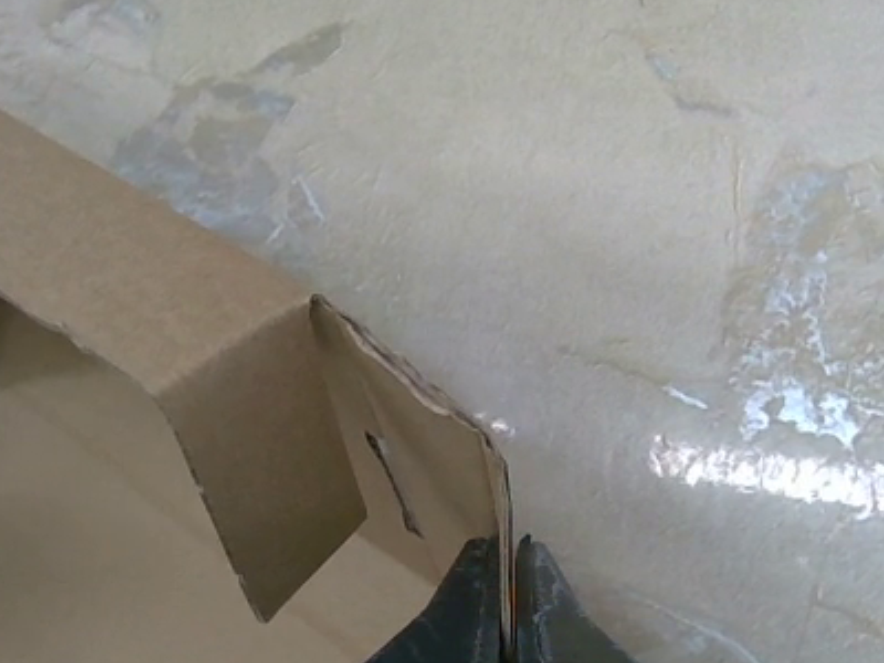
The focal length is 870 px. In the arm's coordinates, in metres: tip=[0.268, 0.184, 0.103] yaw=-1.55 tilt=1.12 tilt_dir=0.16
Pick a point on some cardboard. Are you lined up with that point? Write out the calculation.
Cardboard: pixel (142, 443)
Where the gripper would land if lowered straight down: (602, 592)
Offset right in the picture ≈ -0.144 m
Offset up in the picture ≈ 0.048 m
Picture right, in the arm's axes = (cos(yaw), sin(yaw)) = (cos(-1.55), sin(-1.55)) = (0.021, -1.000)
Picture up, in the arm's axes = (-sin(yaw), cos(yaw)) = (1.000, 0.021)
Move = offset right × picture right + offset up × picture up = -0.144 × (0.021, -1.000) + 0.048 × (1.000, 0.021) = (0.045, 0.145) m
New position = tip + move = (0.268, 0.184) + (0.045, 0.145) = (0.313, 0.329) m
Distance to move = √(0.045² + 0.145²) = 0.152 m
Lined up (within 0.02 m)? 0.152 ≥ 0.02, so no
